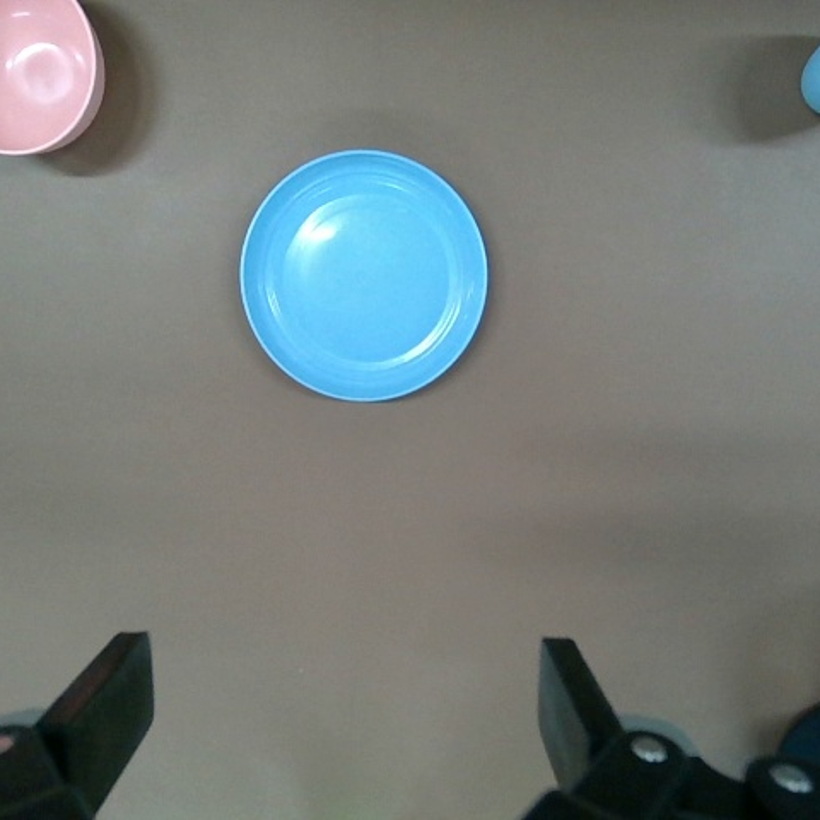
The camera is separated from the blue plate by 0.548m.
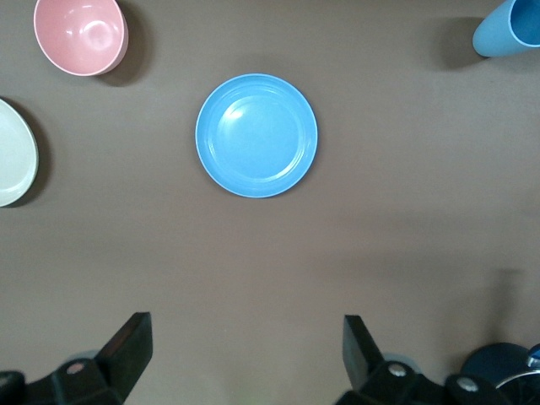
The camera is separated from the blue plate by 0.547m.
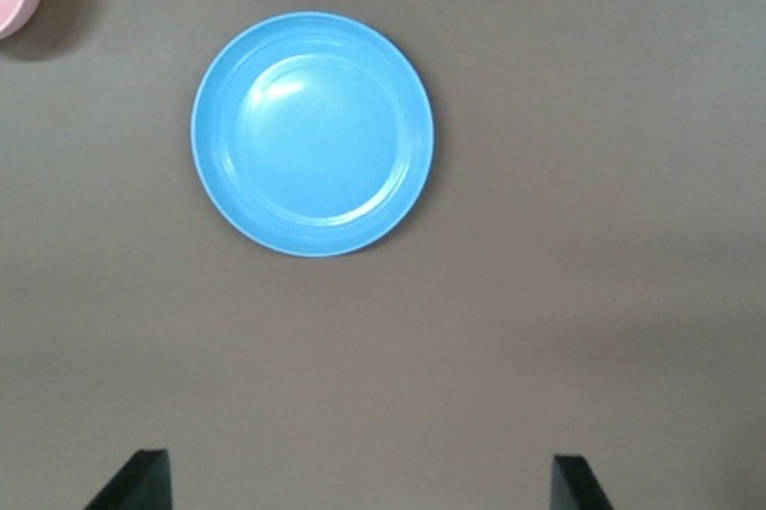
The camera is separated from the light blue plate by 0.548m.
